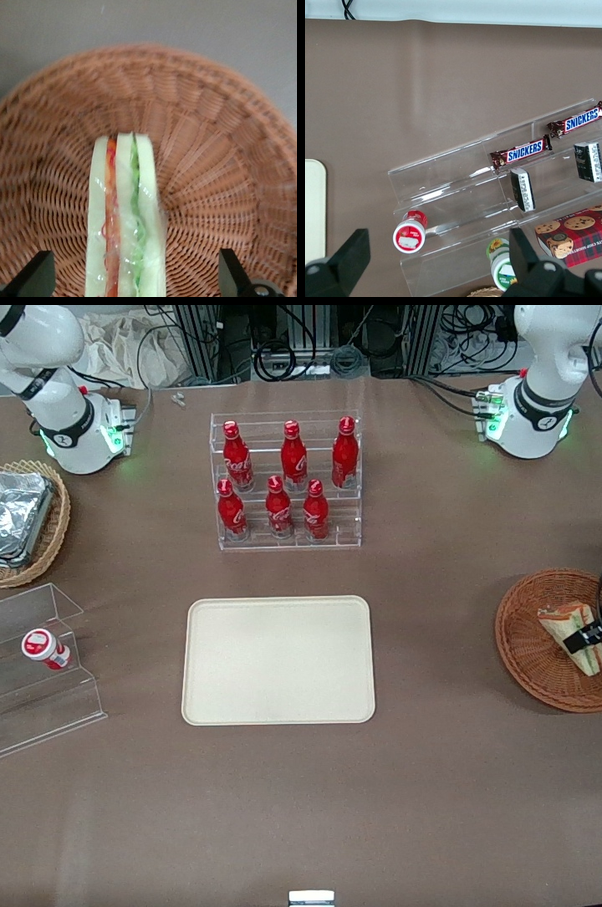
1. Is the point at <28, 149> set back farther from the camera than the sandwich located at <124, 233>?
yes
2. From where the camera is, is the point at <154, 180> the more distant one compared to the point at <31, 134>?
no
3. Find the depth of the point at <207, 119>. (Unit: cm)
24.7
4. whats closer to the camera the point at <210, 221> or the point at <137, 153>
point at <137, 153>
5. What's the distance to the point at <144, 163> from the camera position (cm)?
21.6
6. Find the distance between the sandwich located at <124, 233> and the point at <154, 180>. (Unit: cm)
4.4
